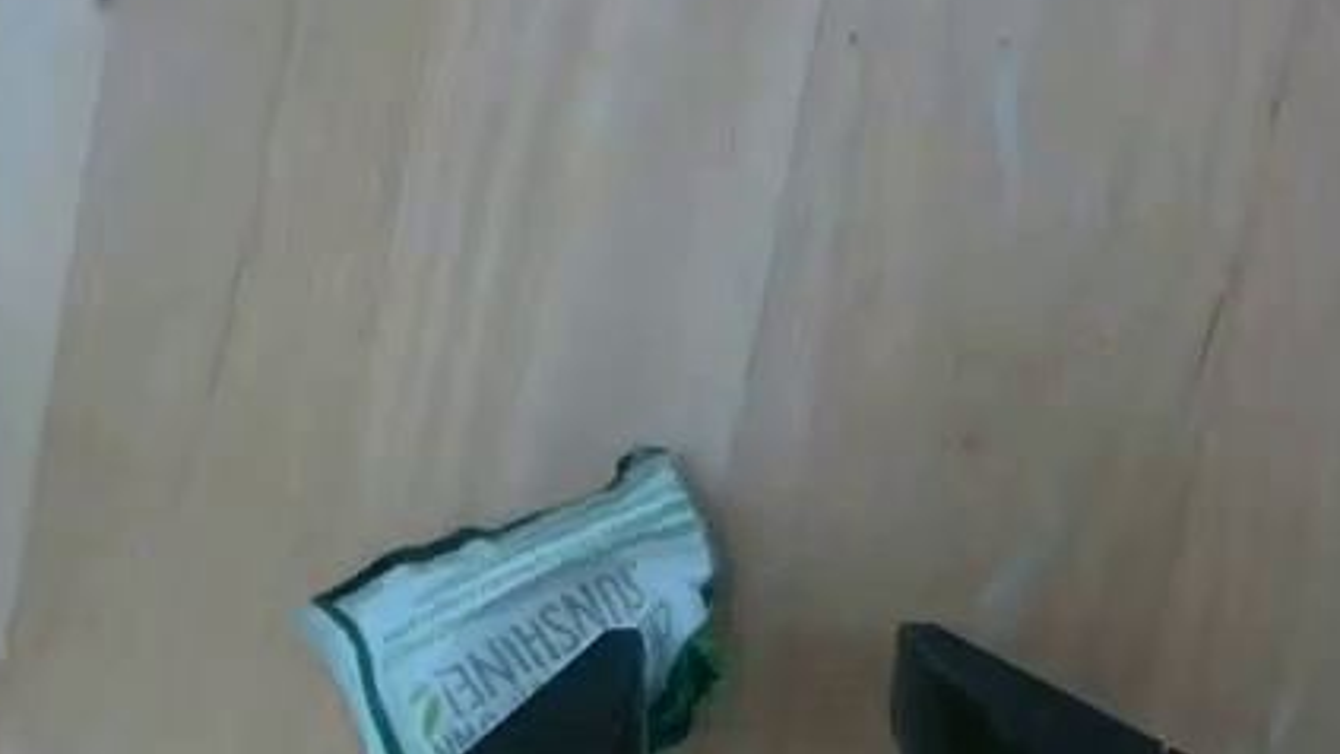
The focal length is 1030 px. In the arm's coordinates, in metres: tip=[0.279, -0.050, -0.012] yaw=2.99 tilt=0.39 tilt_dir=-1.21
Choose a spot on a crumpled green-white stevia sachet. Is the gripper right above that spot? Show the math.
Crumpled green-white stevia sachet: at (521, 635)
Spot straight below the gripper: (768, 654)
Gap right in the image ≈ -0.027 m
Gap up in the image ≈ 0.002 m
Image right, in the arm's axes = (cos(yaw), sin(yaw)) = (cos(2.99), sin(2.99)) = (-0.989, 0.151)
Image up, in the arm's axes = (-sin(yaw), cos(yaw)) = (-0.151, -0.989)
Move = gap right × image right + gap up × image up = -0.027 × (-0.989, 0.151) + 0.002 × (-0.151, -0.989) = (0.026, -0.006) m
New position = tip + move = (0.279, -0.050) + (0.026, -0.006) = (0.305, -0.056) m
Distance to move = √(0.026² + (-0.006)²) = 0.027 m
Lined up (within 0.02 m)? 0.027 ≥ 0.02, so no
